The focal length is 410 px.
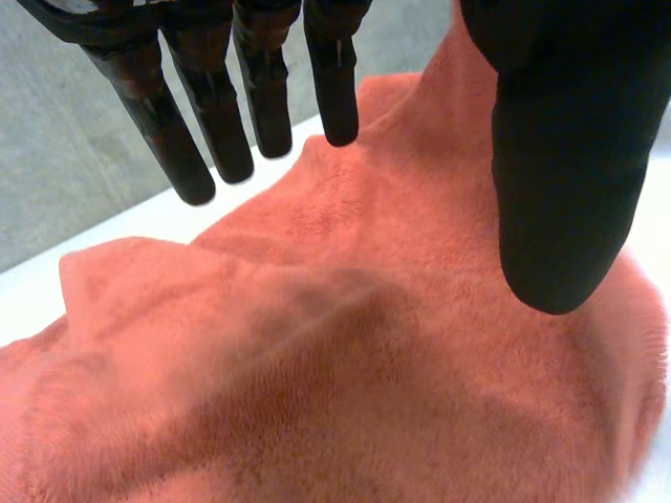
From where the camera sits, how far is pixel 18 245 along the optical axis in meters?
0.611

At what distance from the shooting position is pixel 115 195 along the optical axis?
2.228ft

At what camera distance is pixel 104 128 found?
2.137 feet

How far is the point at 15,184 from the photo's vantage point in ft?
1.957

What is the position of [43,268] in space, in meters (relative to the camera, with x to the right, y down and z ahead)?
(-0.413, 0.019, 0.574)

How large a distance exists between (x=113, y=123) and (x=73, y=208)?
150mm

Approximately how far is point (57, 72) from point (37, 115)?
0.070 metres

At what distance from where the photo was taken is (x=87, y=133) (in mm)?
639

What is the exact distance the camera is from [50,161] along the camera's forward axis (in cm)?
61.7

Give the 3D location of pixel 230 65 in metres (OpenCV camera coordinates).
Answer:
(-0.195, -0.348, 0.752)

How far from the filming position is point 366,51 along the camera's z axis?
937mm

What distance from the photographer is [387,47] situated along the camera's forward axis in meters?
0.972

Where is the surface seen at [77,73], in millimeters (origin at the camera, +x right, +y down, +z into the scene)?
(-392, -274, 616)

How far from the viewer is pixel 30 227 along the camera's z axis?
617 millimetres

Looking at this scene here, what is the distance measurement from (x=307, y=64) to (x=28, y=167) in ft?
1.764

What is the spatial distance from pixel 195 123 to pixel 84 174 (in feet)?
0.662

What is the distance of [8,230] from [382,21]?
849 mm
